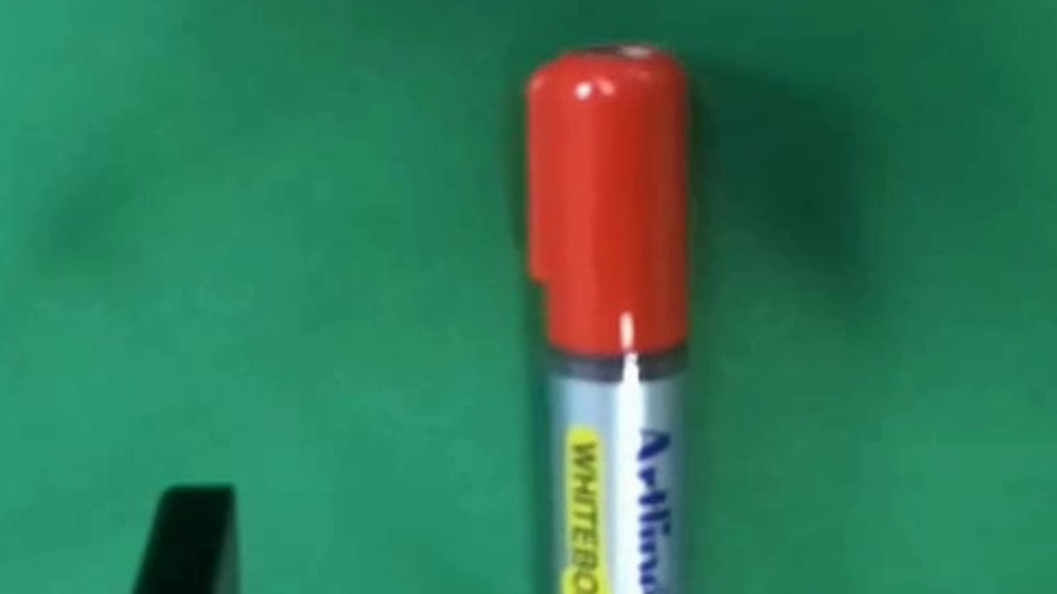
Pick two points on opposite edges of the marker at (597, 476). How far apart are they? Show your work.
Physical size ≈ 1.7 cm
Edge pixels: (552, 476), (680, 476)
Size in the image = 680 - 552 = 128 px
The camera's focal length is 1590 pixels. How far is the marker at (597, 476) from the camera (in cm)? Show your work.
Depth = focal length * physical size / size in the image = 1590 * 1.7 / 128 = 21.1 cm
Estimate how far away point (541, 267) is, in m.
0.20
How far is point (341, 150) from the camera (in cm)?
20.3
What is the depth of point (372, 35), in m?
0.20
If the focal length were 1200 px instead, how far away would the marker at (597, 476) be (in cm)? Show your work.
Depth = focal length * physical size / size in the image = 1200 * 1.7 / 128 = 15.9 cm
